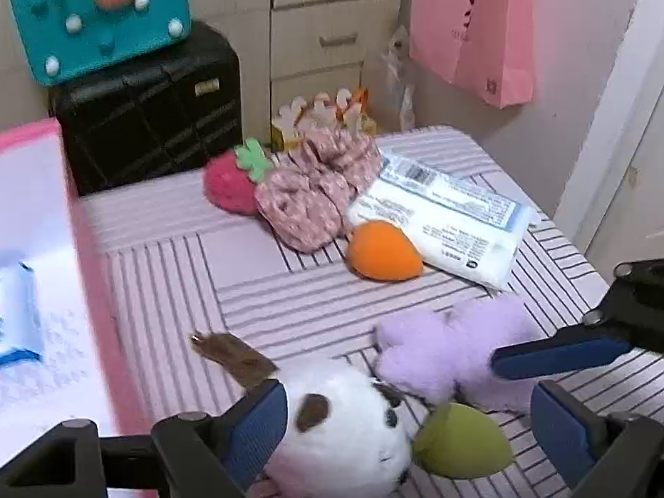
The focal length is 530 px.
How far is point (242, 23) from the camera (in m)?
1.046
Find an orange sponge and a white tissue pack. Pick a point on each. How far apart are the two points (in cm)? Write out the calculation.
Orange sponge: pixel (381, 250), depth ~ 36.0 cm
White tissue pack: pixel (447, 217), depth ~ 40.5 cm
Offset across the image ~ 5.5 cm
Depth offset = 40.5 - 36.0 = 4.5 cm
Distance = sqrt(offset across the image**2 + depth offset**2) = sqrt(5.5**2 + 4.5**2) = 7.1 cm
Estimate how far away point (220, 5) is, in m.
0.985
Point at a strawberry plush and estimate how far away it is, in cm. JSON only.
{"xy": [227, 177], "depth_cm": 38.1}
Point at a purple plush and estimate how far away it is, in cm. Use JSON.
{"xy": [447, 353], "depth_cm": 30.5}
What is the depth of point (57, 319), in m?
0.303
